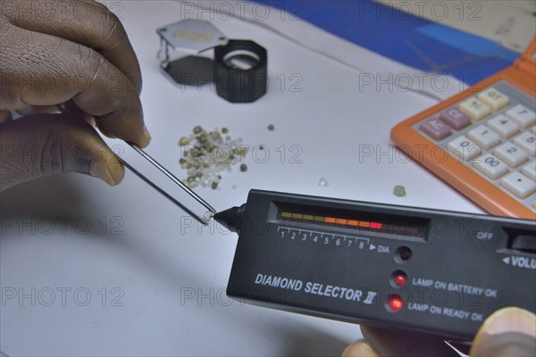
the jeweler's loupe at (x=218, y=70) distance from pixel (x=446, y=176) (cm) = 11.0
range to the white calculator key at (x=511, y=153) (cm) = 33.0
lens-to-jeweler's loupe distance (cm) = 37.1
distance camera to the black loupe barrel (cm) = 36.4
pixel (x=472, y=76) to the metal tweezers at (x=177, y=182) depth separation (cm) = 10.2
